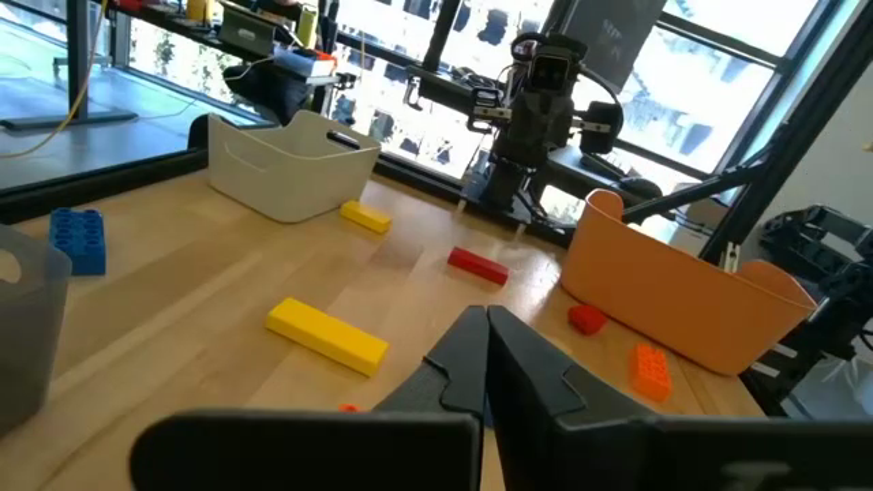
Using the wrist camera's axes, express the position of the blue block at (77, 239) relative to the orange block at (649, 374) as left/right, up/down and forward/back distances. Round it.
Answer: Left: 0.48 m, then up: 0.13 m, then back: 0.12 m.
Which way does the blue block at (77, 239) have to go in the picture to reach the yellow block at (298, 321)? Up or down?
Answer: Down.
To reach the orange block at (649, 374), which vertical direction in the picture must the red block at (465, 259) travel?
Answer: Down.
Taking the orange block at (649, 374) as the fixed target, in which direction, right or left, must the red block at (465, 259) travel within the frame?
Answer: Right.
Which is it in the photo: is the red block at (465, 259) to the left or to the right of the yellow block at (298, 321)?
Answer: Right.
With respect to the camera, is the blue block at (77, 239) moved farther or closer when it's brought to the red block at (465, 259)?
Answer: Farther.
